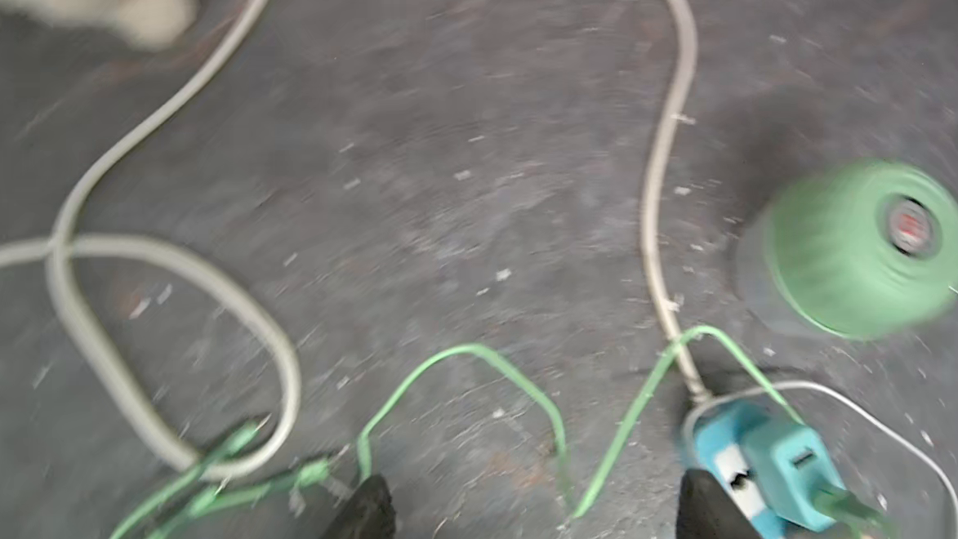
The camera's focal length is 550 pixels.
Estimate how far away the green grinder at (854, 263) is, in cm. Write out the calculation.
True span ≈ 8.5 cm
Edges: (825, 173), (879, 337)
Apparent span = √((879 − 825)² + (337 − 173)²) = 173 px
Distance = focal length × true span ÷ apparent span = 550 × 8.5 ÷ 173 = 27.0 cm
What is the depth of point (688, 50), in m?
0.417
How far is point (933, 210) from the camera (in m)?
0.275
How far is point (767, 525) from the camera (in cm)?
28.4
